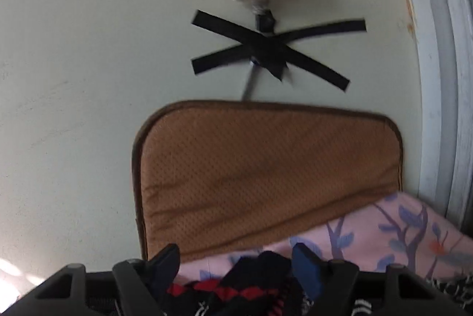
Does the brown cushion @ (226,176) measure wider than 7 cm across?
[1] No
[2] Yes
[2]
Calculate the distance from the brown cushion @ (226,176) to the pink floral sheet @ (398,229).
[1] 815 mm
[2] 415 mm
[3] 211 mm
[3]
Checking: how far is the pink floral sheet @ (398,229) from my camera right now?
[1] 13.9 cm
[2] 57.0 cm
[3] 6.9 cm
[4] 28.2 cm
[4]
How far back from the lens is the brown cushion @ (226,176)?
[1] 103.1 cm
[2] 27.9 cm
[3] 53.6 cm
[2]
